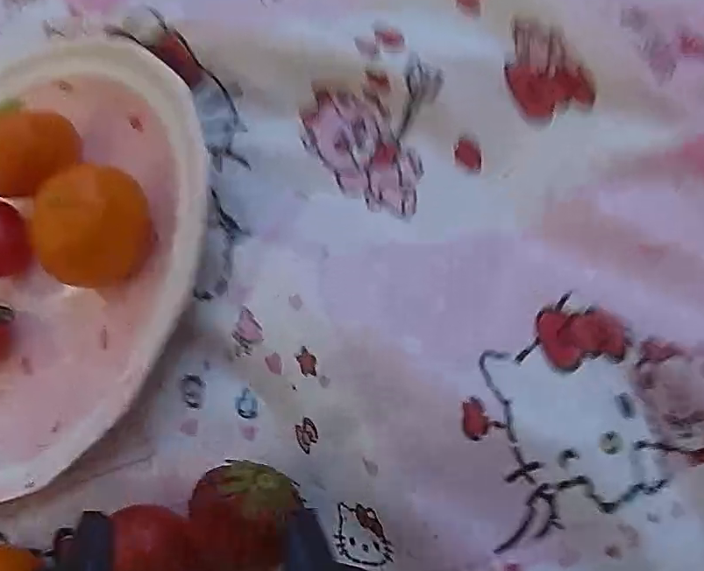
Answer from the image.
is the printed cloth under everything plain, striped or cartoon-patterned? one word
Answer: cartoon-patterned
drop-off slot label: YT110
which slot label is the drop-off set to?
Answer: YT110
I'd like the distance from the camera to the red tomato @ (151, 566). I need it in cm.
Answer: 12.1
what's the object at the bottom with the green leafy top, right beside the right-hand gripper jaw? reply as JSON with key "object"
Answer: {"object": "strawberry"}
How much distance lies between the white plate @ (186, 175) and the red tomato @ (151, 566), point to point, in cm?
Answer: 11.6
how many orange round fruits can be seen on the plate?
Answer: two
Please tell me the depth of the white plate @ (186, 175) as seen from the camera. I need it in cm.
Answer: 16.0
